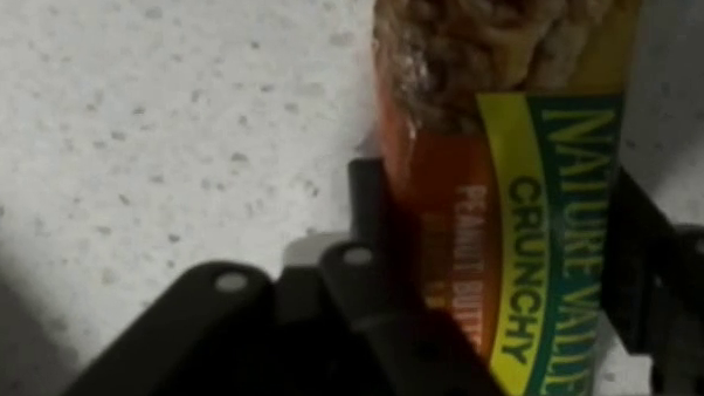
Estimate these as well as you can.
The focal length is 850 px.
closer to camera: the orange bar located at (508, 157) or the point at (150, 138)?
the orange bar located at (508, 157)
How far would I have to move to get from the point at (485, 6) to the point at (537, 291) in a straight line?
4.9 cm
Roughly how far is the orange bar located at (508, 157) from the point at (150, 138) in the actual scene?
7.1 cm
